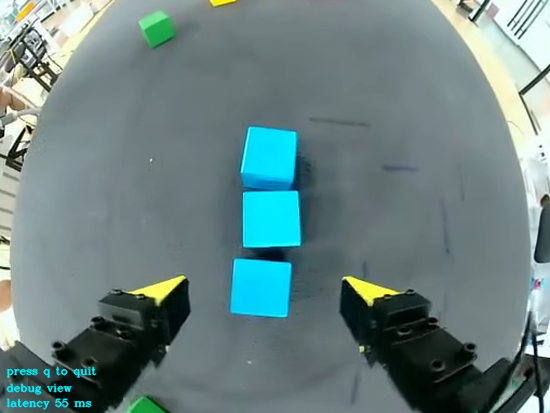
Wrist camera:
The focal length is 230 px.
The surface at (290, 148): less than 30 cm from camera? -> yes
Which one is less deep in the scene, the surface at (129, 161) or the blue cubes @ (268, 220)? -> the blue cubes @ (268, 220)
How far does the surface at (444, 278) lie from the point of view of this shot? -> 14.3 cm
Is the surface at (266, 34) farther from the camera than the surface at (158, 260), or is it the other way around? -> the surface at (266, 34)
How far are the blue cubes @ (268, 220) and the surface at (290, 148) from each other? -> 4.3 cm
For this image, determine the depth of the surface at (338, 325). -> 13.5 cm
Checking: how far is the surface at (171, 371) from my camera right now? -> 12.3 cm
